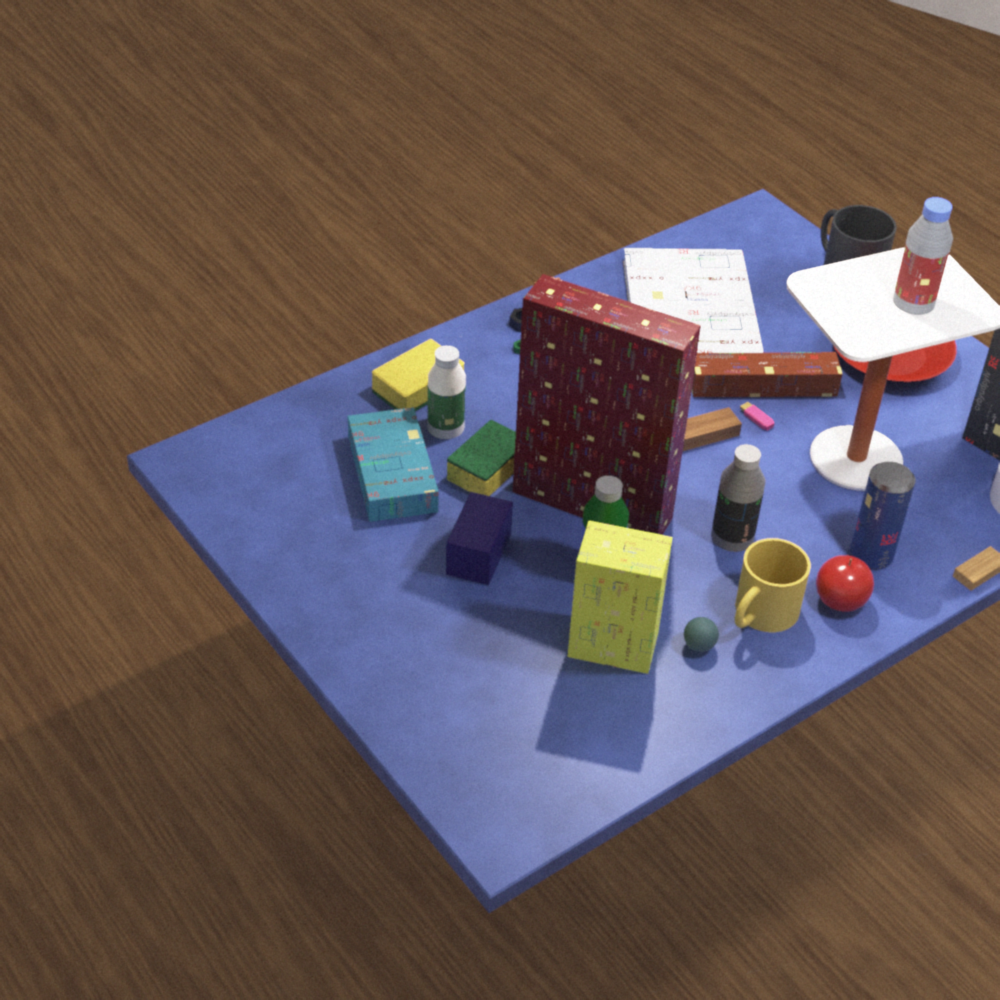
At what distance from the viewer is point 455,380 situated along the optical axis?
83.35 inches

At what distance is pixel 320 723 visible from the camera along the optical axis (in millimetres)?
2632

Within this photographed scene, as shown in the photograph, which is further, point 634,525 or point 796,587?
point 634,525

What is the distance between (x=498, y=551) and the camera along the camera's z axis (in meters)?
2.004

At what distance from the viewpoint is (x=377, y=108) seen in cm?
391.2

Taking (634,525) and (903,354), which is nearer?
(634,525)

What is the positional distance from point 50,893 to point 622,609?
1.045 m

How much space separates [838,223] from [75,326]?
1592mm

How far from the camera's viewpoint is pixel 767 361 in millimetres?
2248

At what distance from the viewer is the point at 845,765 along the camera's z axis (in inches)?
102.68

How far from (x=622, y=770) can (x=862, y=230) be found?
98.5 centimetres

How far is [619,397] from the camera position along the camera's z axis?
6.321ft

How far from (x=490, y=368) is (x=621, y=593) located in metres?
0.550

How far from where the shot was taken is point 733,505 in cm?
199.8

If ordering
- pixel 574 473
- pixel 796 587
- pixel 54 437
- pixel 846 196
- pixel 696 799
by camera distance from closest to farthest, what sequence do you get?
pixel 796 587, pixel 574 473, pixel 696 799, pixel 54 437, pixel 846 196

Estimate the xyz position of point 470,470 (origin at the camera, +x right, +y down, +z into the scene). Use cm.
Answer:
(-3.6, -3.6, 208.1)

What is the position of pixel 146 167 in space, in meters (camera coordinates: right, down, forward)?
(-0.772, -0.727, 3.708)
